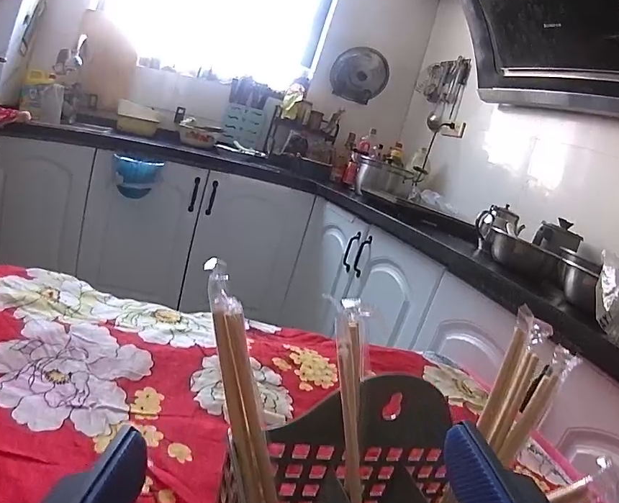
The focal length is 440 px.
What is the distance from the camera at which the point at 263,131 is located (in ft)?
6.845

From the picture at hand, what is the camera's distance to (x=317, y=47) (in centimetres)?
212.7

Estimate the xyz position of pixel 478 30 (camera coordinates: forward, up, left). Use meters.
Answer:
(1.530, 0.903, -0.668)

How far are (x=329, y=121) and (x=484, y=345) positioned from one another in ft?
5.187

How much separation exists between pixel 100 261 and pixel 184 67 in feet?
3.420

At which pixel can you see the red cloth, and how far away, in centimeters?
(17, 439), 26.8 centimeters

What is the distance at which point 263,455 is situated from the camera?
0.645ft

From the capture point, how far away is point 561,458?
1.646 ft

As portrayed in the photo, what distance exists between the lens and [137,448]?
9.3 cm

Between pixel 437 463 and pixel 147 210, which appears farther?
pixel 147 210

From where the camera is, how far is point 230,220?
161.1cm

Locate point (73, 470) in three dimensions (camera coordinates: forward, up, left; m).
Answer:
(0.264, -0.155, 0.174)

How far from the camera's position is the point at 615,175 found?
1.097 m

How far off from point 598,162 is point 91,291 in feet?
4.553

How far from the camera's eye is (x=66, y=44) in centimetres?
167.0

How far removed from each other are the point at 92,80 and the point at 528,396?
2.033 m

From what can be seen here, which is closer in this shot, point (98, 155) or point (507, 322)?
point (507, 322)

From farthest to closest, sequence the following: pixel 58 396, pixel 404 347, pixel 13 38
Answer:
pixel 13 38 → pixel 404 347 → pixel 58 396
